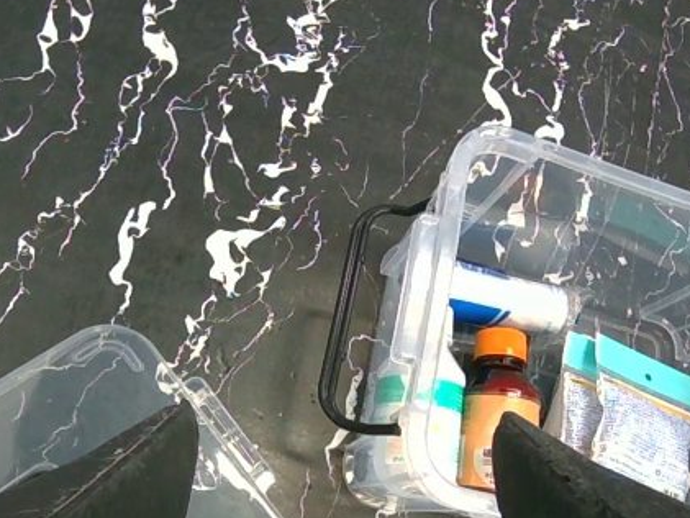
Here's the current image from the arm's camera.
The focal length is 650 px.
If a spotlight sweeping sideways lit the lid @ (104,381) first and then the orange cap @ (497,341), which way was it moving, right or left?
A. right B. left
A
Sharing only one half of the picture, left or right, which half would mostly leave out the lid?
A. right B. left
A
